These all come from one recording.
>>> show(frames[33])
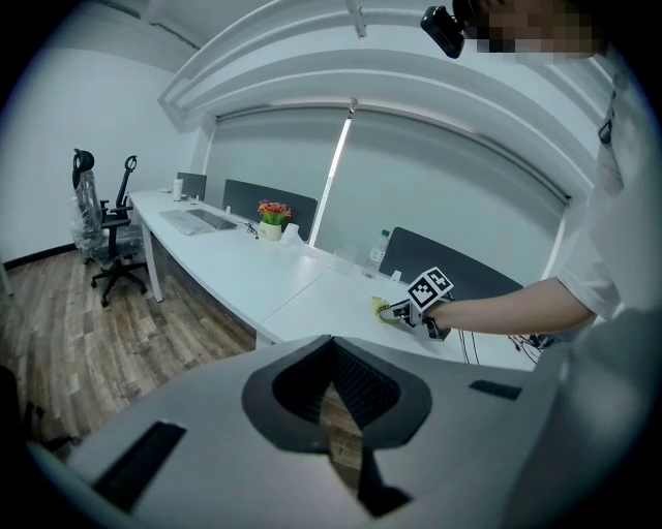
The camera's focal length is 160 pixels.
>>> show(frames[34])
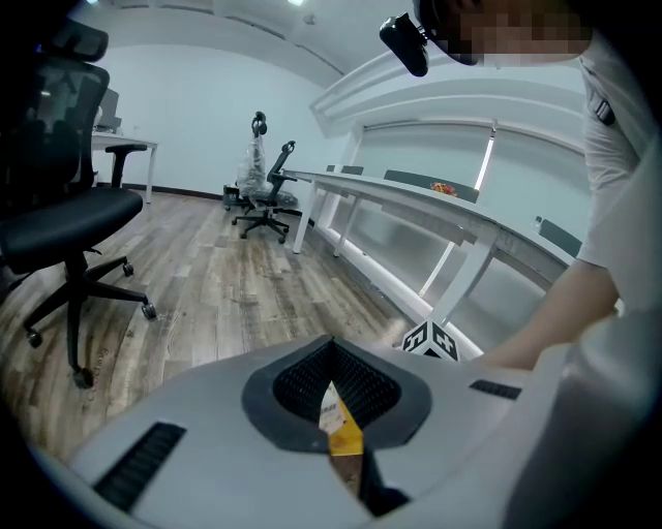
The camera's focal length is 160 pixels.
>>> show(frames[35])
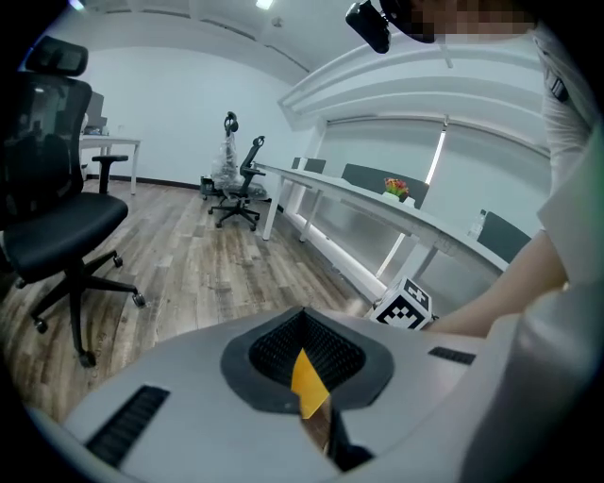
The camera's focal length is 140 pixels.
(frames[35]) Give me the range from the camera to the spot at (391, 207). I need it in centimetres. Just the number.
45.1
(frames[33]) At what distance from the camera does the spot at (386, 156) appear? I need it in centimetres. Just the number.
86.0
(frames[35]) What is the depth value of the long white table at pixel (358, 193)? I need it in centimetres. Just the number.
55.9
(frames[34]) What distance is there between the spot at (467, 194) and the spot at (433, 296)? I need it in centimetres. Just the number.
85.3
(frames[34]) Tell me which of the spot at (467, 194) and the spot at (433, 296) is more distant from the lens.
spot at (433, 296)
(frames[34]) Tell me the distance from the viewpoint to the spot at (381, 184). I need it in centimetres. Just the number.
61.1
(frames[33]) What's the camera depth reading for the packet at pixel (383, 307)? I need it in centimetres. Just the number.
43.0
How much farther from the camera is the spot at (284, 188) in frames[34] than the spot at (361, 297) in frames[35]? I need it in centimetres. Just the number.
143.7
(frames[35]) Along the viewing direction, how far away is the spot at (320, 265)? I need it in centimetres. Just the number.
141.0
